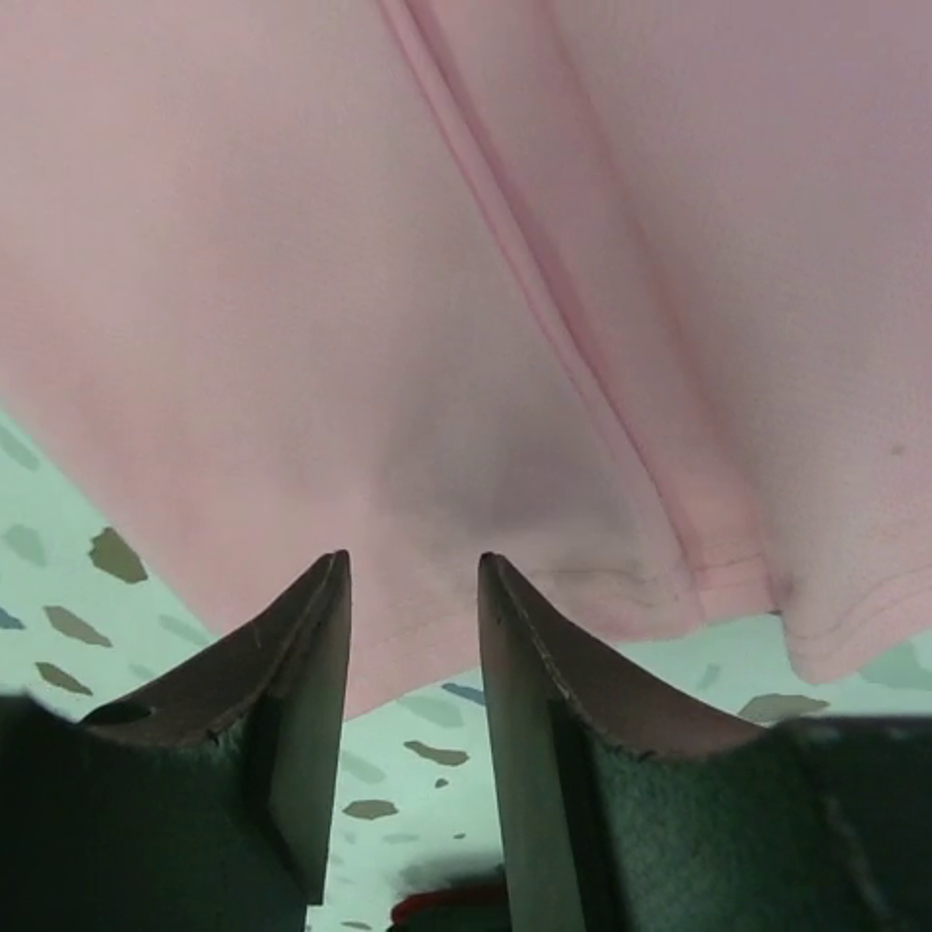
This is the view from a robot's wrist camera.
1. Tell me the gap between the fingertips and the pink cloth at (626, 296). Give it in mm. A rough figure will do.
~64 millimeters.
